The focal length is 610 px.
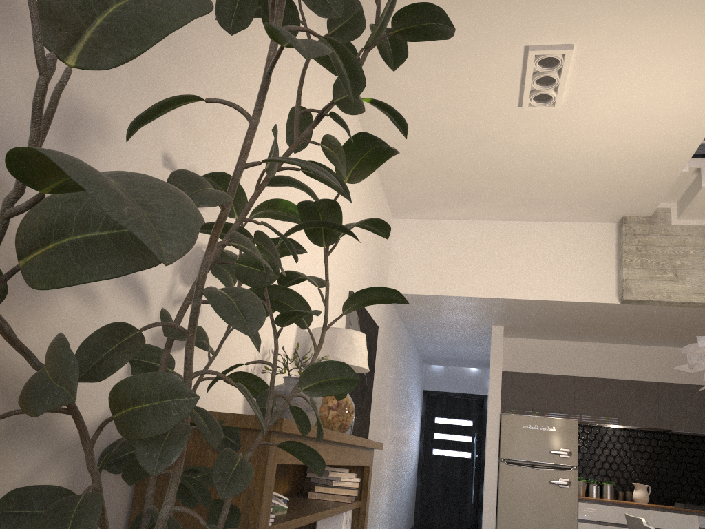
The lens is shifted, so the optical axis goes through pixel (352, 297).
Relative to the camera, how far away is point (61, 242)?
674 mm

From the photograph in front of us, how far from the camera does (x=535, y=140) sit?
467 centimetres

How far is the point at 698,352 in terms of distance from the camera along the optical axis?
10.5 feet

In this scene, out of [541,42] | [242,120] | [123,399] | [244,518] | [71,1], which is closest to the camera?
[71,1]

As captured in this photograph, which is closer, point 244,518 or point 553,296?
point 244,518

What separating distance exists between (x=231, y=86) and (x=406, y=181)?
3346 millimetres

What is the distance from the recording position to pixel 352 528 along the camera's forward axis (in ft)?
11.2

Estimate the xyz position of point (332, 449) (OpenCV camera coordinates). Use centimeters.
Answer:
(-8, 63, 253)

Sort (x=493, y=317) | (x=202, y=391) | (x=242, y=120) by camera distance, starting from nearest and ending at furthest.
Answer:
(x=202, y=391), (x=242, y=120), (x=493, y=317)

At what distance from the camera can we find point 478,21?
11.4 feet

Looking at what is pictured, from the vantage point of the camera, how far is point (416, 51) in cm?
380

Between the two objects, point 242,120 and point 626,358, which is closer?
point 242,120

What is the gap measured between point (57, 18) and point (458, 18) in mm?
3286

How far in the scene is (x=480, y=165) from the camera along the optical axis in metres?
5.15

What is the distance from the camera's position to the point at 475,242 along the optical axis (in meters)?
6.24

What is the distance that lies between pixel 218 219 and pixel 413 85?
11.3 ft

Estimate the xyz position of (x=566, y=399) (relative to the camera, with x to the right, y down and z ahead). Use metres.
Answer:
(2.50, 1.18, 7.12)

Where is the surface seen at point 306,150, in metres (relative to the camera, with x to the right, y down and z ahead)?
(-0.26, -0.82, 3.37)

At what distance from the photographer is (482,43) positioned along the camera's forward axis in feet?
12.0

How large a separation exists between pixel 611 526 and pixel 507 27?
5280mm

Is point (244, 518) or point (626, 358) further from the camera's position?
point (626, 358)

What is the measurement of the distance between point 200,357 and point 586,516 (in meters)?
5.68

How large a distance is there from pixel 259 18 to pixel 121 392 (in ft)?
7.17
